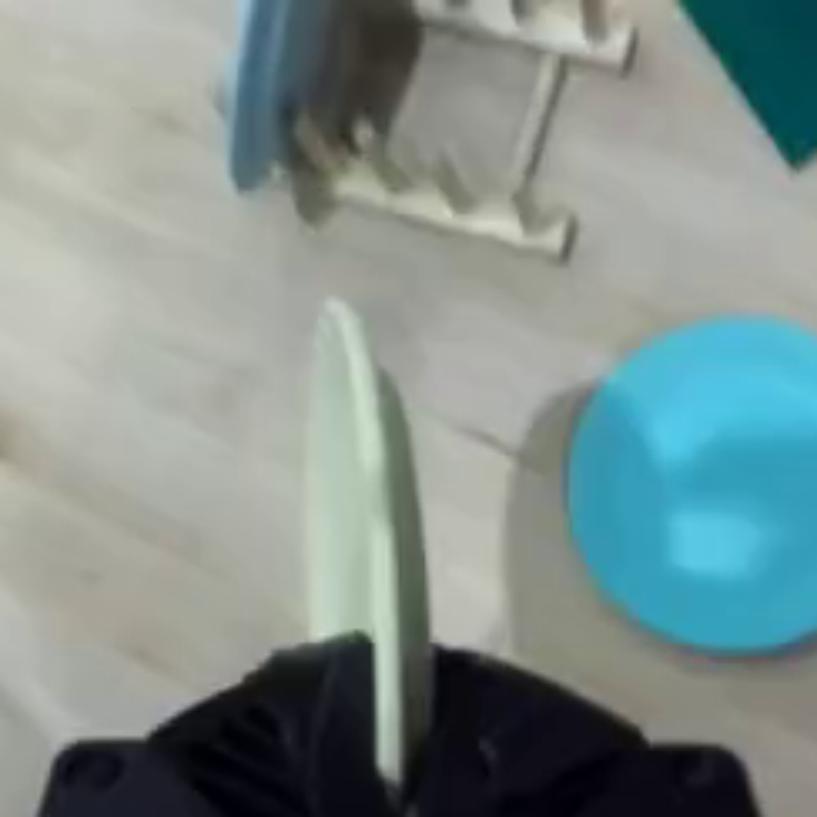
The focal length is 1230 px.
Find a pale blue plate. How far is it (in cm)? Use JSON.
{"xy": [741, 470], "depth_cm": 42.7}
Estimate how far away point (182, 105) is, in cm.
46.6
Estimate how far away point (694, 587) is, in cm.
43.0
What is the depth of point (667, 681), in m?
0.440
